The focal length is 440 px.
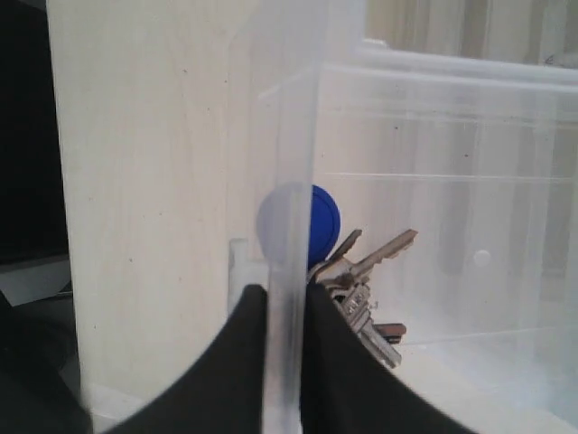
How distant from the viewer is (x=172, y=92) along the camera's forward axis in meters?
0.32

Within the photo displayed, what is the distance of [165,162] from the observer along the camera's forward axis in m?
0.32

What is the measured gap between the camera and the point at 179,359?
0.33 metres

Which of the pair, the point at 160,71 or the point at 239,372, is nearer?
the point at 239,372

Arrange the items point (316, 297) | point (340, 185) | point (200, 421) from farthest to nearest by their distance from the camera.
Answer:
point (340, 185), point (316, 297), point (200, 421)

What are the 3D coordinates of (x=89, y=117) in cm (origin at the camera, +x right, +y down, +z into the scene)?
(-13.6, -5.5, 30.9)

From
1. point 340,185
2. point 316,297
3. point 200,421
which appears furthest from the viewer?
point 340,185

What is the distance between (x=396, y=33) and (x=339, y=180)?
0.455 feet

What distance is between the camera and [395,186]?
0.31 meters

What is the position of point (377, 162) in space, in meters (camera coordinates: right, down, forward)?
(0.063, -0.025, 0.310)

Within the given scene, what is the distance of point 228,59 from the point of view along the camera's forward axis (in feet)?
1.08

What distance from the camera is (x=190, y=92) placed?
0.32 meters

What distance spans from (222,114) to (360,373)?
275 mm

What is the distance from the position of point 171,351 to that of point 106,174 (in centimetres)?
13.6

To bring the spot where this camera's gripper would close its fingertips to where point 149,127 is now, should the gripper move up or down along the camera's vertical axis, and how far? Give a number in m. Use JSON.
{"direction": "up", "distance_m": 0.082}

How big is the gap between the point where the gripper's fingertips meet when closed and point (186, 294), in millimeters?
225

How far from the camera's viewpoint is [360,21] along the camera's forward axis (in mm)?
343

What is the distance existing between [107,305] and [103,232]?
0.05 metres

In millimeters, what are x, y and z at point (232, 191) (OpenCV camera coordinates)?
(-41, -5, 332)

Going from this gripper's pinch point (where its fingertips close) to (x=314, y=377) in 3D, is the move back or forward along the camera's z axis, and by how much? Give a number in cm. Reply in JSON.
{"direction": "back", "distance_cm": 3.3}

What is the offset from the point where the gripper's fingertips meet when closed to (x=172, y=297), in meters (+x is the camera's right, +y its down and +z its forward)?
(-0.083, 0.041, 0.206)

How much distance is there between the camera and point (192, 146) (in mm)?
325

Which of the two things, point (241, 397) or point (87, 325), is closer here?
point (241, 397)

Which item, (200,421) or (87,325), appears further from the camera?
(87,325)

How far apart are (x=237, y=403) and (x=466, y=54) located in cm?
36.5

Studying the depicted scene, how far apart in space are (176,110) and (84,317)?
159 mm

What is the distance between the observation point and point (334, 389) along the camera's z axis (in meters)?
0.07
